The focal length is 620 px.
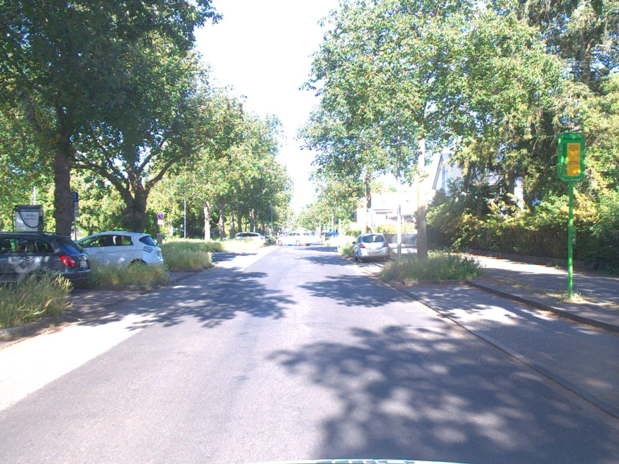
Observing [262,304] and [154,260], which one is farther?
[154,260]

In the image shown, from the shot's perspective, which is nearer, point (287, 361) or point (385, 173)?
point (287, 361)

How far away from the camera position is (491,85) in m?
19.8

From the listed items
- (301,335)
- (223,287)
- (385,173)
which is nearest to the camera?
(301,335)

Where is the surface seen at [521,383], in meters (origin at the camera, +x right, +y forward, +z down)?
(2.24, 6.55, 1.53)

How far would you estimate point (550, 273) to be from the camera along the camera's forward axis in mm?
18880

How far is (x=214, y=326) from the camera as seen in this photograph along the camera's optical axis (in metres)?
10.2

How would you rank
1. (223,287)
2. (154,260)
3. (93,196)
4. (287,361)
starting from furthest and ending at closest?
(93,196), (154,260), (223,287), (287,361)

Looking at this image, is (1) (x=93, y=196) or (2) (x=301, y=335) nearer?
(2) (x=301, y=335)

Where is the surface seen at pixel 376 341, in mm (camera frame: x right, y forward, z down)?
(975, 9034, 1508)

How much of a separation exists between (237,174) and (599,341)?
3925 cm

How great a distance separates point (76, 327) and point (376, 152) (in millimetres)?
27144

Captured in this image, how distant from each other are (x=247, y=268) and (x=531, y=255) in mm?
12223

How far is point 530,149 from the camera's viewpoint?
29.1 metres

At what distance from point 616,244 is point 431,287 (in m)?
5.63

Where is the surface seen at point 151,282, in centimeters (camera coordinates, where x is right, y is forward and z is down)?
(-458, 1835, 141)

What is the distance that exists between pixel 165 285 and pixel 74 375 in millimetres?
12151

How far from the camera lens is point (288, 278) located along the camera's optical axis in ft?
67.0

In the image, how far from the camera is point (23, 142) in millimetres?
25653

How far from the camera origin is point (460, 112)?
20.6m

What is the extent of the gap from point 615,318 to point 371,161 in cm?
2978

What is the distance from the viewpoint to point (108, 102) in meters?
15.6

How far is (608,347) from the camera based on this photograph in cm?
832
